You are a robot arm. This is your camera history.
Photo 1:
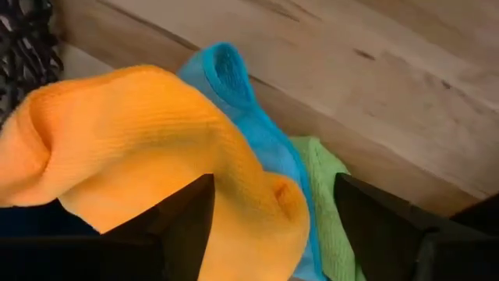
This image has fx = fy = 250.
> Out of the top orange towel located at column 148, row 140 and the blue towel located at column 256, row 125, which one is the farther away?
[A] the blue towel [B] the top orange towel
A
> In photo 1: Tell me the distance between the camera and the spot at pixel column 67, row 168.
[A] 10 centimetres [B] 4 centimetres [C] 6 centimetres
A
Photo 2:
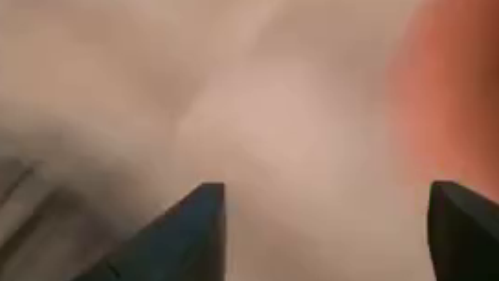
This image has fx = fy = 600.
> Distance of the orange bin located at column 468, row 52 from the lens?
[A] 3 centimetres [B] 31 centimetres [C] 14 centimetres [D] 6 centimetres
B
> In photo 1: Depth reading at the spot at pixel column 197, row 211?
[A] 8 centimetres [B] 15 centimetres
A
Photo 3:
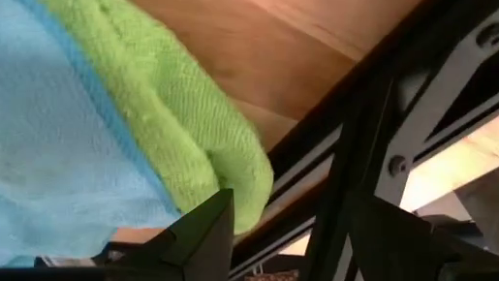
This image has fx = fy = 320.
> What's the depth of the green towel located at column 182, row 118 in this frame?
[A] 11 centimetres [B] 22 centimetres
A
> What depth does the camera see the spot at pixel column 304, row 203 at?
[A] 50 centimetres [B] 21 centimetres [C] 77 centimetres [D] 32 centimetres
B
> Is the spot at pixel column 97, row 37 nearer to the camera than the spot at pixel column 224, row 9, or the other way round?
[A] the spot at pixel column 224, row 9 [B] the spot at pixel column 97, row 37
B
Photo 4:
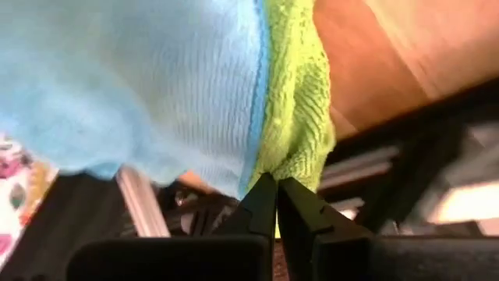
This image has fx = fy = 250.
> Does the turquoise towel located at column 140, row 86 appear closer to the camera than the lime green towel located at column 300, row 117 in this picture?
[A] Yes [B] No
B
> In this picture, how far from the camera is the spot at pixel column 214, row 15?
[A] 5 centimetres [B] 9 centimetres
B
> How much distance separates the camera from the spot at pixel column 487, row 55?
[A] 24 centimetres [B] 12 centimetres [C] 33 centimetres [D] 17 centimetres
B
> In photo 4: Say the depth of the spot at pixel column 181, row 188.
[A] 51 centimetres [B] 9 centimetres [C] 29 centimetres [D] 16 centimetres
C
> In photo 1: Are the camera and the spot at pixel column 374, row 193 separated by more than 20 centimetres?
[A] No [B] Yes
A
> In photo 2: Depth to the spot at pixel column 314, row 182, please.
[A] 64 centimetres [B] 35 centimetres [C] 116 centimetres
B
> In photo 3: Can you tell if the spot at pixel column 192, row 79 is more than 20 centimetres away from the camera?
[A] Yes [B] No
B
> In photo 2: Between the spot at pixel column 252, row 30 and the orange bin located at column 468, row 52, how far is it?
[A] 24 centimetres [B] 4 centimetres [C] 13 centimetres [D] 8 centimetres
C
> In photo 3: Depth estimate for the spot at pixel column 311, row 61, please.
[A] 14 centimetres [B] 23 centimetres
A
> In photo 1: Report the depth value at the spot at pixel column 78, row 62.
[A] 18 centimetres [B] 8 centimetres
A
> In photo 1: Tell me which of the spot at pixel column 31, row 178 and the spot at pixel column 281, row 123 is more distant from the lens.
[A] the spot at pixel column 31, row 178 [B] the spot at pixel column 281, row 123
B
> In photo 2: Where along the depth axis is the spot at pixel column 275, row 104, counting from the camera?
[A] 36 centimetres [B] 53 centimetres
A
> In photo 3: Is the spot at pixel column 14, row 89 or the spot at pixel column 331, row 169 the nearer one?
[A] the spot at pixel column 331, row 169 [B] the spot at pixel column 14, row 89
B
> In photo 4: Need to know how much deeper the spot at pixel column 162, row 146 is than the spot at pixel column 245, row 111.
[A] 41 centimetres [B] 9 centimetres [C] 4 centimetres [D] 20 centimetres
C
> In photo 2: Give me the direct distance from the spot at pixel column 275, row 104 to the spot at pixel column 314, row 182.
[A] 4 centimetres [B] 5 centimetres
B
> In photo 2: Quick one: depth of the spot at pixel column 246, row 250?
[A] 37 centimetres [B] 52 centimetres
A
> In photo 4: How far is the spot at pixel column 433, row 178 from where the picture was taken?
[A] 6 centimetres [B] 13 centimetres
B
